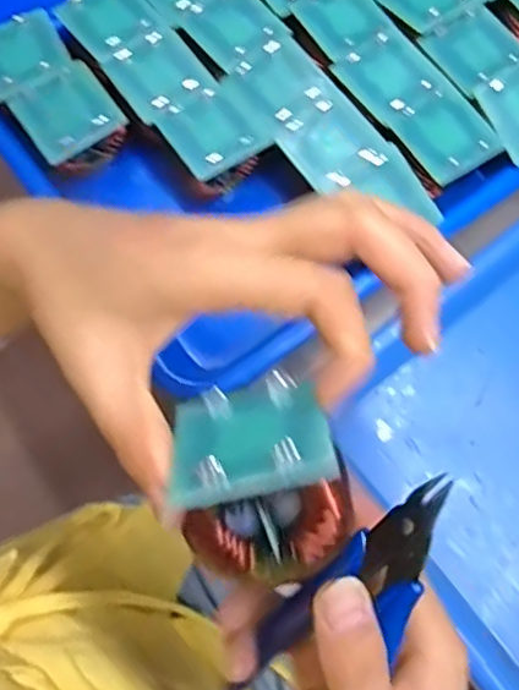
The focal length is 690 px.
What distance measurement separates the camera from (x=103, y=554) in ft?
1.42

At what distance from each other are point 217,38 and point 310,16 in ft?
0.18

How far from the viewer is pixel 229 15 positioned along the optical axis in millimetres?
380

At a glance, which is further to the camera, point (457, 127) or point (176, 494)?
point (457, 127)

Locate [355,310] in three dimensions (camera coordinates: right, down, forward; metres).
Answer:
(0.028, -0.010, 0.194)

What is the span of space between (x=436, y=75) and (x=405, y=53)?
0.02 meters

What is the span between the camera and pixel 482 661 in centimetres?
31.6

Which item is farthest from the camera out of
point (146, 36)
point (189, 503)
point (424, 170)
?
point (146, 36)

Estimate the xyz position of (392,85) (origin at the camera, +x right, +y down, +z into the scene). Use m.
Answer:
(0.071, -0.140, 0.354)

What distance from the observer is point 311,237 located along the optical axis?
7.89 inches

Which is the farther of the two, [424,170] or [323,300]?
[424,170]

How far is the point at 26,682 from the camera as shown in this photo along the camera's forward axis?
1.080ft

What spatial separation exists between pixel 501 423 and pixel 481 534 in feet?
0.18

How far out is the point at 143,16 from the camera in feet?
1.25

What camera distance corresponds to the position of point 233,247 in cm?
20.0

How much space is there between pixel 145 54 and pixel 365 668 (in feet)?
1.06

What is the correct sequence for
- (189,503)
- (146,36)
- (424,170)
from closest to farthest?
1. (189,503)
2. (424,170)
3. (146,36)

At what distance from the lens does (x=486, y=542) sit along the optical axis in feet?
1.08

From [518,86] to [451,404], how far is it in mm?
170

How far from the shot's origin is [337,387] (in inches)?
7.75

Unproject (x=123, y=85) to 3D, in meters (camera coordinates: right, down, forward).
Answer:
(-0.074, -0.142, 0.374)

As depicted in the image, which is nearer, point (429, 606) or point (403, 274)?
point (403, 274)

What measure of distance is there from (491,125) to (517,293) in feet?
0.30
